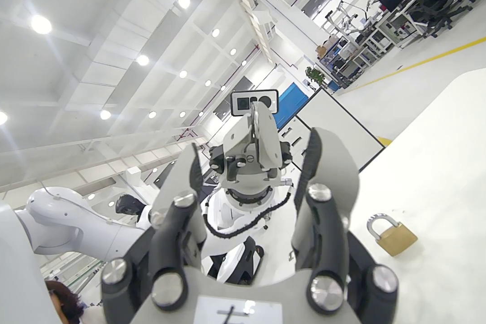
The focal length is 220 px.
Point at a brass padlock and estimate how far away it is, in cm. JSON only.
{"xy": [391, 235], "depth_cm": 28.7}
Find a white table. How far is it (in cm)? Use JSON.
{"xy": [457, 168], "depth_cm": 30.5}
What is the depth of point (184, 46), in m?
4.353
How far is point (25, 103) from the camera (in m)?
2.784
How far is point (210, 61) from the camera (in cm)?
552.0
